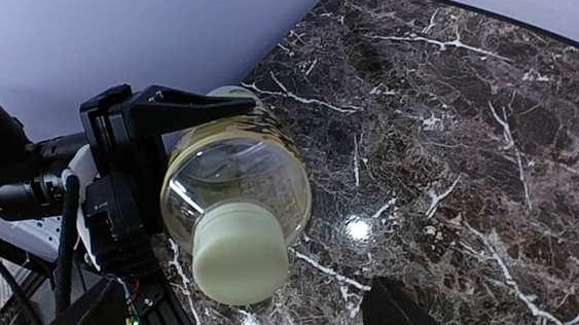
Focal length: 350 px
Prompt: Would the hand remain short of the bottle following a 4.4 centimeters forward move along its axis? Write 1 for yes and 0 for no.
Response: 1

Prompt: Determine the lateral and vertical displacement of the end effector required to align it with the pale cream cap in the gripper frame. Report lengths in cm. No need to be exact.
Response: left by 0 centimeters, then up by 1 centimeter

